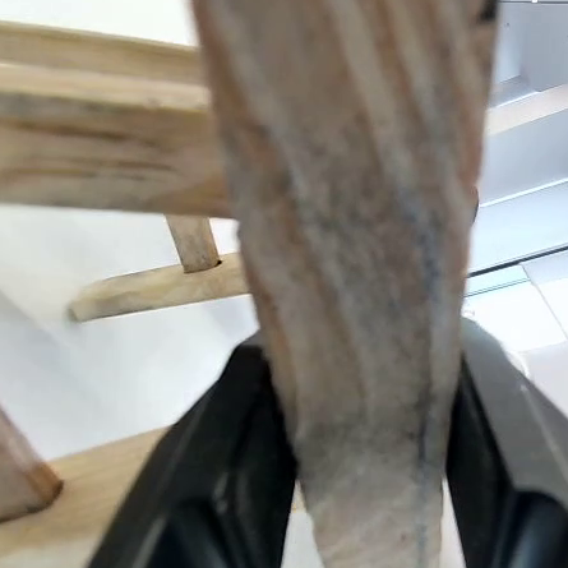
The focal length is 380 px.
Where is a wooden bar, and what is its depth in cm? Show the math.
Pixel: (29, 135)
Edge pixels: (69, 206), (78, 73)
Apparent span = √((78 - 69)² + (206 - 73)²) = 133 px
Physical span ≈ 2.1 cm
Depth = focal length · physical span / apparent span = 380 · 2.1 / 133 = 6.0 cm
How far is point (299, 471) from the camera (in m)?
0.070
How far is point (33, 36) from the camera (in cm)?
13.9
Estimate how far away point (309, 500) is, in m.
0.074
